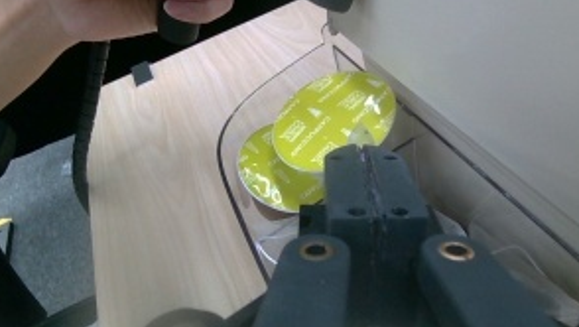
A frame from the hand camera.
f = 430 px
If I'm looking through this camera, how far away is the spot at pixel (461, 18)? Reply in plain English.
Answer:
0.117 m or so.
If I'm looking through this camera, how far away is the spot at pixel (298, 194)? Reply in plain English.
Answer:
0.187 m or so.
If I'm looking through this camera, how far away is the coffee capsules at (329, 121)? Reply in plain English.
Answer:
0.173 m or so.
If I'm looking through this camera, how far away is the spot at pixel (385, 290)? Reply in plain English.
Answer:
0.081 m or so.
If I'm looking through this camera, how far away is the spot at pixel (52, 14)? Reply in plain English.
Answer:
0.231 m or so.
